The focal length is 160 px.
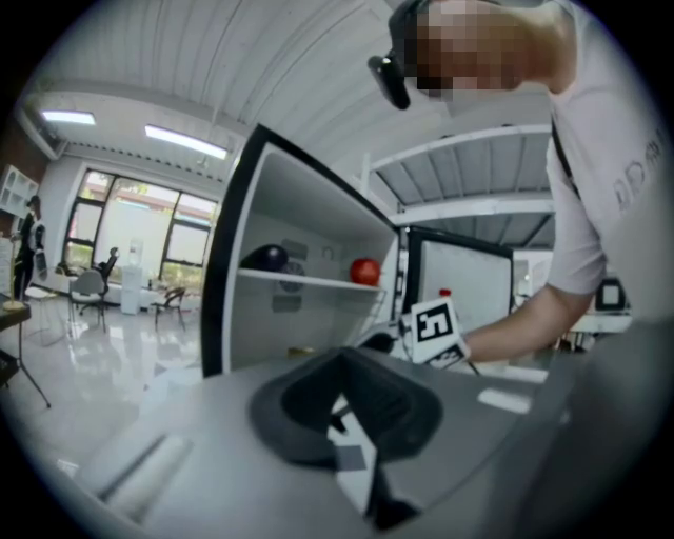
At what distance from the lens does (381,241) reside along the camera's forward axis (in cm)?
44.3

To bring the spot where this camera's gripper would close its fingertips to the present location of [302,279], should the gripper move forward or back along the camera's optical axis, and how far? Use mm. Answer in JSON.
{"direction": "forward", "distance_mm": 117}

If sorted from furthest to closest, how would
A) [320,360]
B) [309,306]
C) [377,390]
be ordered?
[309,306] > [320,360] > [377,390]

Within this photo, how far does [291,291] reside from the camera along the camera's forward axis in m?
0.422

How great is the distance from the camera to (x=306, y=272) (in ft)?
1.495

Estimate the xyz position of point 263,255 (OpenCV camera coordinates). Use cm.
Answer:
(-10.1, -1.9, 20.3)

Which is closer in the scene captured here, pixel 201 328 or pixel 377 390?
pixel 377 390

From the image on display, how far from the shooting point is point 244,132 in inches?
57.74

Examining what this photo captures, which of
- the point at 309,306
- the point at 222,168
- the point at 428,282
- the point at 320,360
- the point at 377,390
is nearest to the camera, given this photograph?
the point at 377,390

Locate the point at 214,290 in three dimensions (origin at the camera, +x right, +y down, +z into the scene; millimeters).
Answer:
(-120, 20, 130)

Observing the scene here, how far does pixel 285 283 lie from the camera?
0.410 m

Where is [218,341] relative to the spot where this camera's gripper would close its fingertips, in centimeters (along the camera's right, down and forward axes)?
(-12.9, 2.0, 2.0)

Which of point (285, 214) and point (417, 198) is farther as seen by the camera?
point (417, 198)

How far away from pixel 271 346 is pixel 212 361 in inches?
10.92

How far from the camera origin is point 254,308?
1.139ft

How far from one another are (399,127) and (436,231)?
185.2cm

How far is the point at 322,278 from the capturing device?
496mm

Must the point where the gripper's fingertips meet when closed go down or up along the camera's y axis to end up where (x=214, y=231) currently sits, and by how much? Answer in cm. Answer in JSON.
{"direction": "up", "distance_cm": 9.0}

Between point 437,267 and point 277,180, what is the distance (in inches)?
16.52

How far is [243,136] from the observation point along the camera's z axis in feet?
4.822

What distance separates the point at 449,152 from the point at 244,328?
1.214 metres

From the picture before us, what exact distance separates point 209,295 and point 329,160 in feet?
8.803

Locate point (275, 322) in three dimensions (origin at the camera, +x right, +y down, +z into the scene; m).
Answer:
(-0.164, 0.140, 0.387)

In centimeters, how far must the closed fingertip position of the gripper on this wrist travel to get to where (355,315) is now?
37.0

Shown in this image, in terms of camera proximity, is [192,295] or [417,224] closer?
[417,224]

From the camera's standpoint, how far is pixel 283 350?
40.0 cm

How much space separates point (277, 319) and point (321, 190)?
32.9 centimetres
